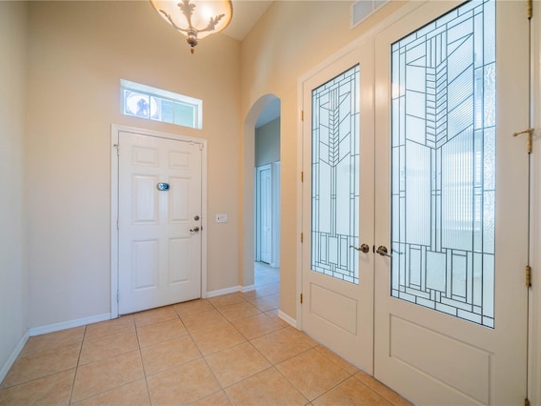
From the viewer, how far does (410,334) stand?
156 cm

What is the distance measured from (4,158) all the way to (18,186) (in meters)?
0.40

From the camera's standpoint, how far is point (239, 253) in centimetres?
382

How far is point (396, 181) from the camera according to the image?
1669 mm

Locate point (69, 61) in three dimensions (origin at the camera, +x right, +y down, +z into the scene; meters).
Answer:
(-2.21, -1.56, 2.71)

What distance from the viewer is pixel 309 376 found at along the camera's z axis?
1835mm

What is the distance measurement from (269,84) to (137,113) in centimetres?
174

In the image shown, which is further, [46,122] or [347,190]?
[46,122]

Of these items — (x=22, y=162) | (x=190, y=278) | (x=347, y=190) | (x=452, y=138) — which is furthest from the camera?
(x=190, y=278)

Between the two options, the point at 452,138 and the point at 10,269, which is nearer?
the point at 452,138

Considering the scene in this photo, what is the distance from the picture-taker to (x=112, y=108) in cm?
291

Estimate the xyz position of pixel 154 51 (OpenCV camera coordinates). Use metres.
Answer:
(-1.51, -1.98, 3.18)

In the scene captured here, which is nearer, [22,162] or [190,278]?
[22,162]

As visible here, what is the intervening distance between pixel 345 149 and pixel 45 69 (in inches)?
126

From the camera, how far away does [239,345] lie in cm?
228

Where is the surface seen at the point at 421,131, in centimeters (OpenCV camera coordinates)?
(102, -48, 155)

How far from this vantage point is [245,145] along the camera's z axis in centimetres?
376

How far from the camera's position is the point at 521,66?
1125 millimetres

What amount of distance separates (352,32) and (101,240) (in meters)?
3.38

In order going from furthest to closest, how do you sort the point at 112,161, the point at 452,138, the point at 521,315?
the point at 112,161, the point at 452,138, the point at 521,315

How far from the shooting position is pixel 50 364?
2.07 m

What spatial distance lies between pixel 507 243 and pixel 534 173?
0.36 metres

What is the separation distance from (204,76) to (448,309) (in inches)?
152
